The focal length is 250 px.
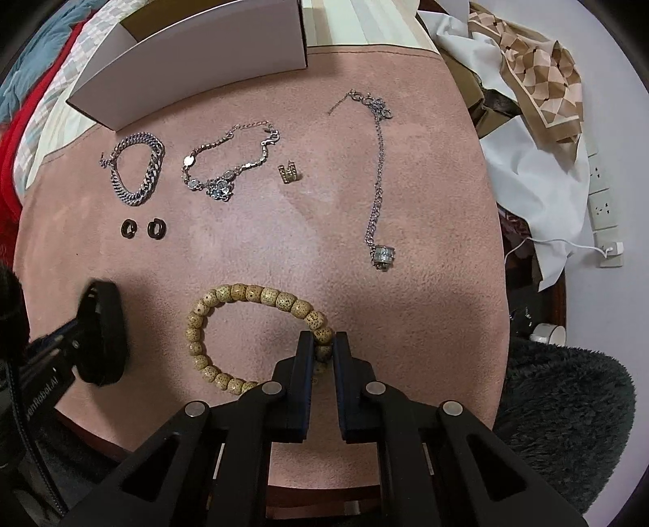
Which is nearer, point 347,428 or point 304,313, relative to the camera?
point 347,428

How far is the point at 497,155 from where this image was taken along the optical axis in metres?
0.431

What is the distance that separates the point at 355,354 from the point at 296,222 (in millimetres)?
78

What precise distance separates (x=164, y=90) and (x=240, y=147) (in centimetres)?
9.4

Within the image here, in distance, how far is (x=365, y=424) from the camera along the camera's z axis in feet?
0.213

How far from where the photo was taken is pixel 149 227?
13.3 cm

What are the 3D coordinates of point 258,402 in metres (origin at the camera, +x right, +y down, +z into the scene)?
(-0.019, 0.039, 0.068)

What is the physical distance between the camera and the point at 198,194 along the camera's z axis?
0.135 meters

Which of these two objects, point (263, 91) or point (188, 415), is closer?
point (188, 415)

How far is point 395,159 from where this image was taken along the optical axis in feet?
0.428

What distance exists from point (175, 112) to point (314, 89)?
0.358 ft

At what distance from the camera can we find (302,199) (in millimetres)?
132

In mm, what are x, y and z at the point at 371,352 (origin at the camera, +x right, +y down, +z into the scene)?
(27, 41, 130)

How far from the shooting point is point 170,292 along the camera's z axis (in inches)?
5.29

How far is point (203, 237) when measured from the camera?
0.440 ft

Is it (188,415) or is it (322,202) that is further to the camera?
(322,202)

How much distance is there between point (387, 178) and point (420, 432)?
124mm
